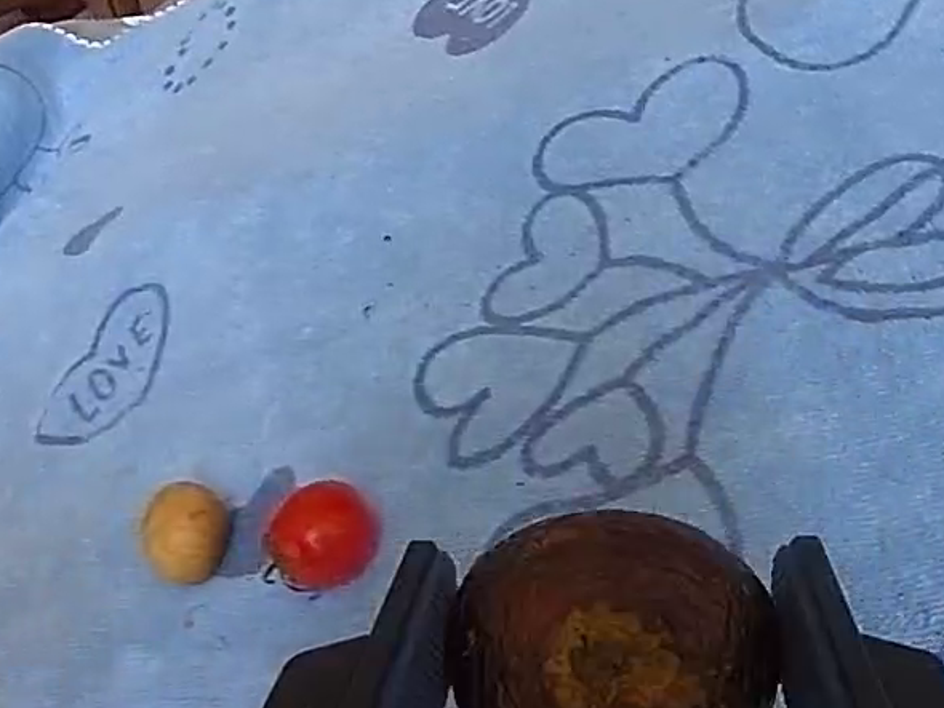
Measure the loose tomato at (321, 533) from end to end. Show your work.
Actual size: about 2.6 cm
Edge pixels: (312, 484), (333, 589)
Size in the image = sqrt((333 - 312)^2 + (589 - 484)^2) = 107 px
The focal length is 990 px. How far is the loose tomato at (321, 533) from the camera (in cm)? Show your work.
Distance from the camera = focal length * actual size / size in the image = 990 * 2.6 / 107 = 24.1 cm
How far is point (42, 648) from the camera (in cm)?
25.0
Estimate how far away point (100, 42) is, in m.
0.603
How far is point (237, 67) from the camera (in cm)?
51.0
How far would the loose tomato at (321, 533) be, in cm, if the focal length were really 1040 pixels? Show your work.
Distance from the camera = focal length * actual size / size in the image = 1040 * 2.6 / 107 = 25.3 cm
